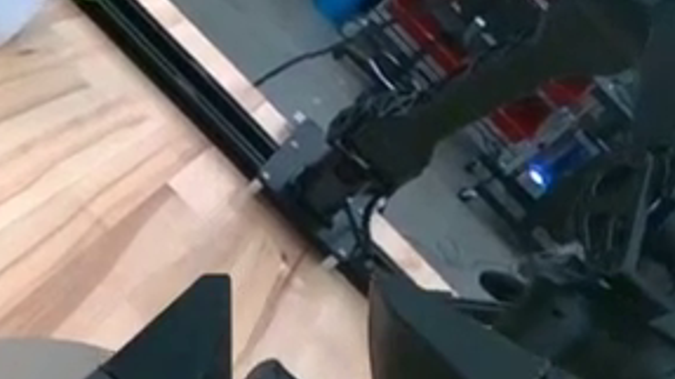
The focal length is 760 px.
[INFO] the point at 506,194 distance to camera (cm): 441
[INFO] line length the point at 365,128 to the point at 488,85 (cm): 13
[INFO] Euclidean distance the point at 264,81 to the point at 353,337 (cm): 270
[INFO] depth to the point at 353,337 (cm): 72
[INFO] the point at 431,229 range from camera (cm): 358
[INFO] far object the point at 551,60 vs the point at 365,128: point at 365,128
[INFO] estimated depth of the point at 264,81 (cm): 333
